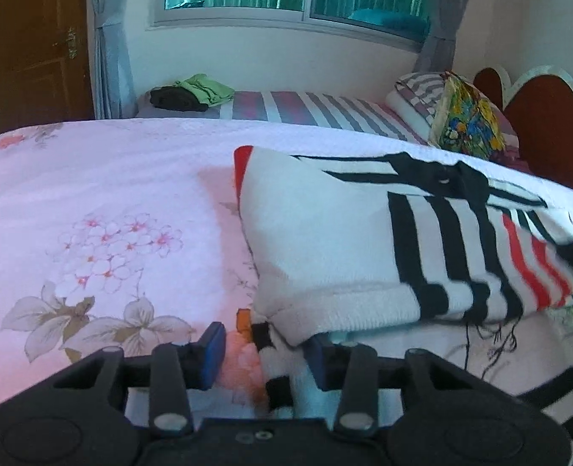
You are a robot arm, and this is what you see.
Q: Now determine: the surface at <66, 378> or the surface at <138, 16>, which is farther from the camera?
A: the surface at <138, 16>
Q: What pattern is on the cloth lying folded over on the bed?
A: Stripes
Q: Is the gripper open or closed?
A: Open
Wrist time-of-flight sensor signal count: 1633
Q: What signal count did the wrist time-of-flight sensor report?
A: 1633
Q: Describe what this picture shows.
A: A black gripper reaches toward a mostly white folded cloth on a bed, with a window, curtains and a patterned cushion in the background.
